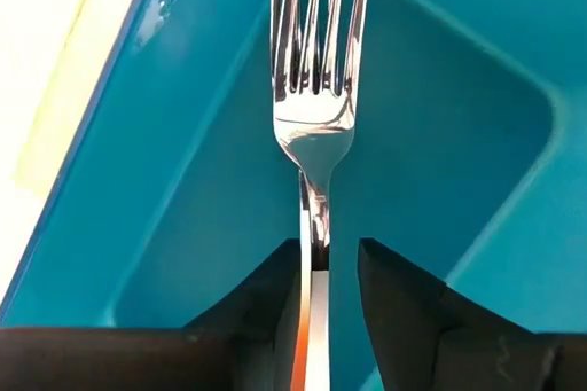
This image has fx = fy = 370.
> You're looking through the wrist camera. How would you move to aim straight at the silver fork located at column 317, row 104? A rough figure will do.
0 centimetres to the left, 4 centimetres up
